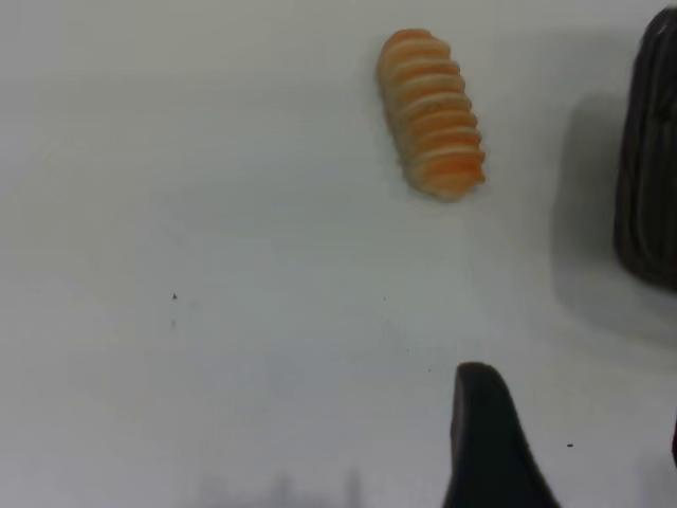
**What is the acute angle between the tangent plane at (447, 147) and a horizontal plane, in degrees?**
3°

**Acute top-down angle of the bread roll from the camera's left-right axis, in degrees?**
78°

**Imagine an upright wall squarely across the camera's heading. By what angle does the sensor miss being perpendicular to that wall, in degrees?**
21°

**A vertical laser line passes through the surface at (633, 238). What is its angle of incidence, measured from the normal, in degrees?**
80°

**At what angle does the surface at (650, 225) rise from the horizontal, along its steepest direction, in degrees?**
44°

